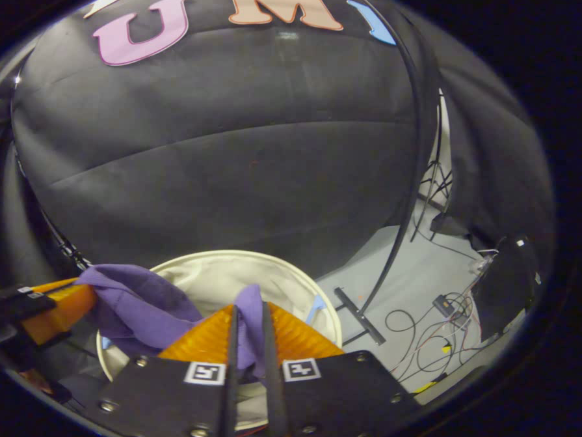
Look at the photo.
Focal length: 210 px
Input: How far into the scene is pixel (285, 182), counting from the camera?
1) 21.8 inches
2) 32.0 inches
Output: 1) 21.8 inches
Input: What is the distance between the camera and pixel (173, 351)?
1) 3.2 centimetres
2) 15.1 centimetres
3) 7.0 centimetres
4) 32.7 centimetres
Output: 3) 7.0 centimetres
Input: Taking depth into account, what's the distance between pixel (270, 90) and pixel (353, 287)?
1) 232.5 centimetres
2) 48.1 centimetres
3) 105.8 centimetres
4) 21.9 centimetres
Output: 3) 105.8 centimetres
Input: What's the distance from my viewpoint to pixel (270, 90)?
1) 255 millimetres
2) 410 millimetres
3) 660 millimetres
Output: 2) 410 millimetres
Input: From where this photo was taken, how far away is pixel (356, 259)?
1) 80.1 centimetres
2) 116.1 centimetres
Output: 2) 116.1 centimetres
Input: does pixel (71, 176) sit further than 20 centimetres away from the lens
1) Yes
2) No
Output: 1) Yes
